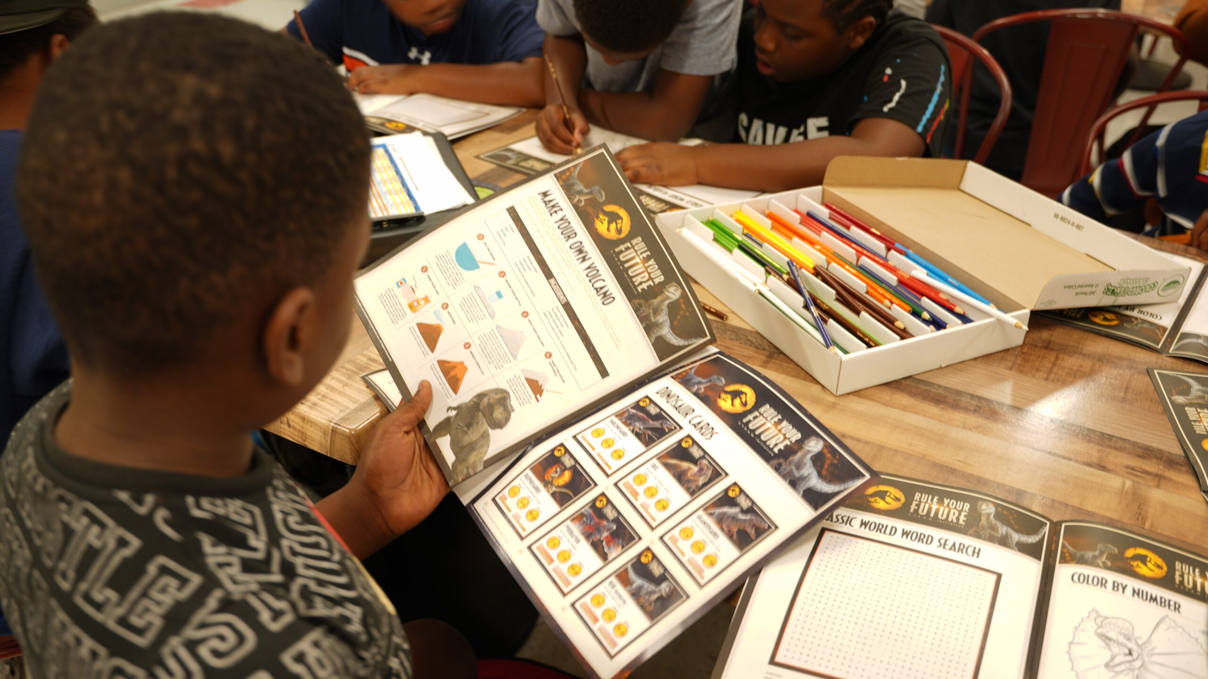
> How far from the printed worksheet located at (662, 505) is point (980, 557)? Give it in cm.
around 23.0 cm
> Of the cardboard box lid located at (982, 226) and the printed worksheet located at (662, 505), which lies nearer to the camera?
the printed worksheet
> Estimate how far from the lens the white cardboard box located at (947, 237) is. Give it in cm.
around 99.6 cm
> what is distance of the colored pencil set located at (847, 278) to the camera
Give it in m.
around 0.907 m
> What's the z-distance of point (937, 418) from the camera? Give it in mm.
around 803 mm
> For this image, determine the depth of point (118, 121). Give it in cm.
around 45.4 cm
